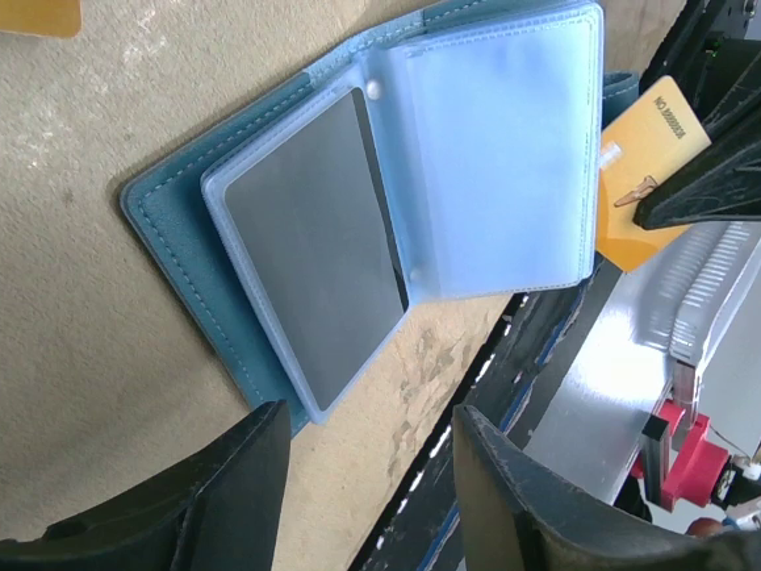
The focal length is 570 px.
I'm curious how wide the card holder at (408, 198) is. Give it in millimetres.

114 mm

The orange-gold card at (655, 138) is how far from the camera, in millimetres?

189 mm

